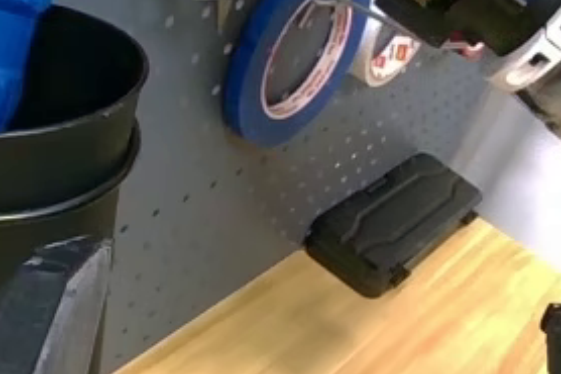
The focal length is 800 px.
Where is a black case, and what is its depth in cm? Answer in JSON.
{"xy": [384, 227], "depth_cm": 67.5}
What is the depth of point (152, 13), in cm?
34.0
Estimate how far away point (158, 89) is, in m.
0.378
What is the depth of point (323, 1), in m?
0.417
